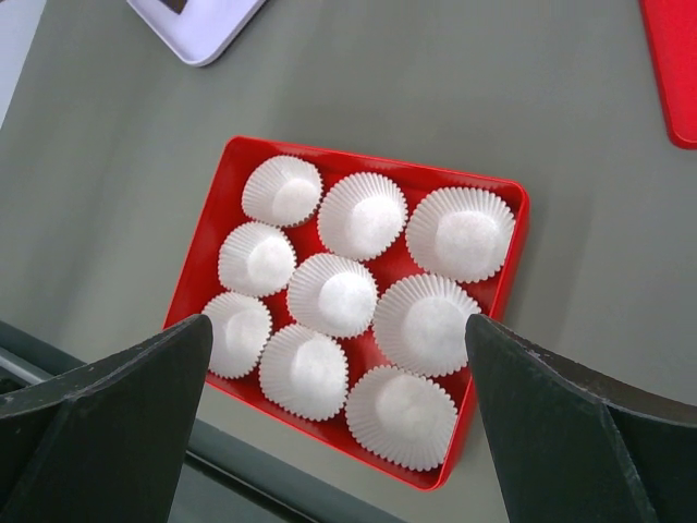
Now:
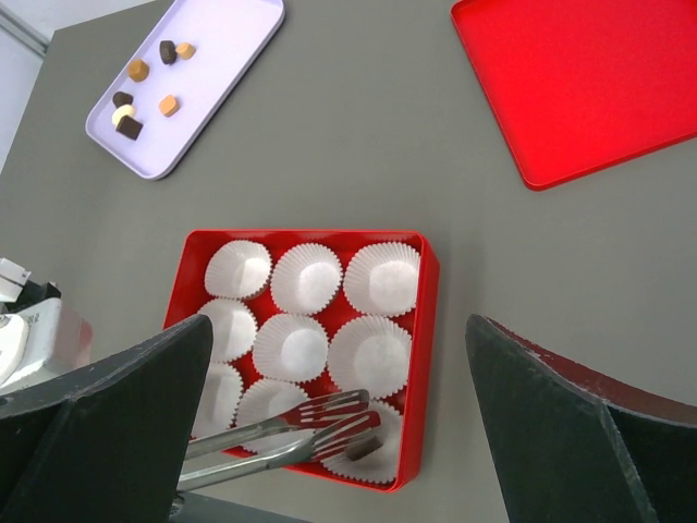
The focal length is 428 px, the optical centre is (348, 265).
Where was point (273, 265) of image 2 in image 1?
[324, 192]
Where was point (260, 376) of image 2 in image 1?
[293, 320]
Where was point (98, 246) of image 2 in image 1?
[130, 137]
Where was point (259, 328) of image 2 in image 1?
[298, 265]
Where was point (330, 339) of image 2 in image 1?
[380, 294]
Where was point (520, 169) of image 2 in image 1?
[669, 116]
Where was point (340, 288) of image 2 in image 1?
[401, 234]
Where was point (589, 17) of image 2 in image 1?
out of view
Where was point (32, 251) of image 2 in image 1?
[62, 132]
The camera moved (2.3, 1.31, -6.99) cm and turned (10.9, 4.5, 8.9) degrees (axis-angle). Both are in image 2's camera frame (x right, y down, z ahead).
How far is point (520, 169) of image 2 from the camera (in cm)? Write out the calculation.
Same point in image 1: (669, 116)
Lens distortion: small
With the camera's turn undone = (669, 116) rotated by (-10.9, -4.5, -8.9) degrees = (587, 168)
Parallax in x = 587 - 520 = 67 px
Pixels from centre = 587 - 348 = 239 px
Depth = (focal length * move right - pixels from centre * move ahead) / parallax = (428 * 2.3 - 239 * (-6.99)) / 67 = (984.4 - (-1670.61)) / 67 = 2655.01 / 67 = 39.6 cm
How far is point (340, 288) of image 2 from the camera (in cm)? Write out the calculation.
Same point in image 1: (401, 234)
Lens distortion: small
With the camera's turn undone = (401, 234) rotated by (-10.9, -4.5, -8.9) degrees = (368, 310)
Parallax in x = 368 - 340 = 28 px
Pixels from centre = 368 - 348 = 20 px
Depth = (focal length * move right - pixels from centre * move ahead) / parallax = (428 * 2.3 - 20 * (-6.99)) / 28 = (984.4 - (-139.8)) / 28 = 1124.2 / 28 = 40.1 cm
